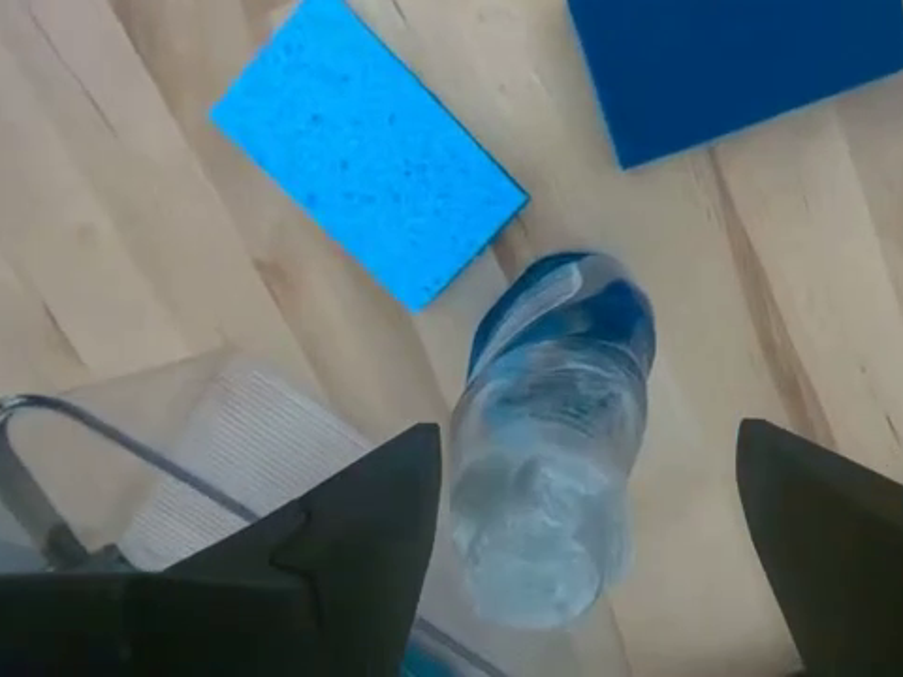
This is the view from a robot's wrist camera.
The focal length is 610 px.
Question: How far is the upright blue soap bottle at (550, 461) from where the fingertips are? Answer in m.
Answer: 0.012

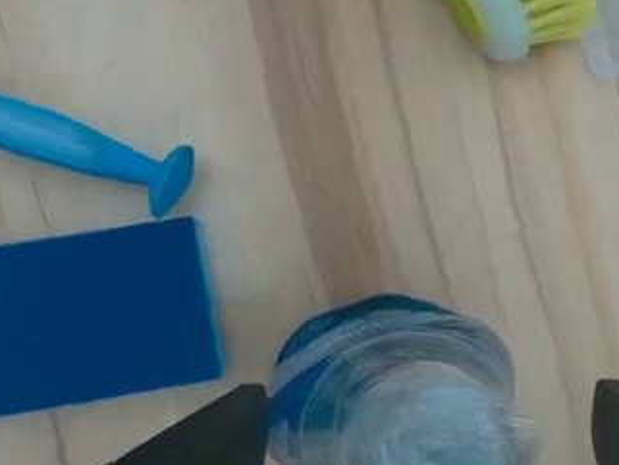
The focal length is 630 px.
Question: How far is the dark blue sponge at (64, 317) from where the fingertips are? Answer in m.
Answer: 0.177

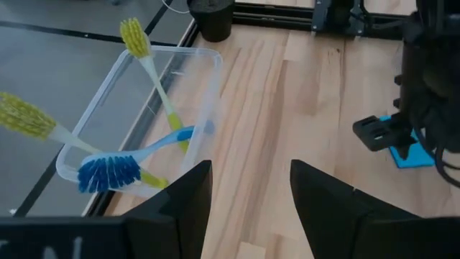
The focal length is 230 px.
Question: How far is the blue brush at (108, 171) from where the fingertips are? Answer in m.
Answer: 0.225

